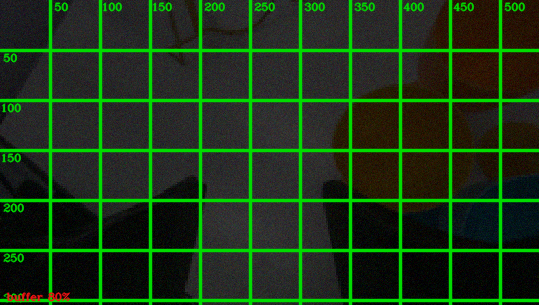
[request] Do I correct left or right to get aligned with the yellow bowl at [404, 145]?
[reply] Right
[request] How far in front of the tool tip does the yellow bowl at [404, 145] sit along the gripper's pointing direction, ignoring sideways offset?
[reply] 6 cm
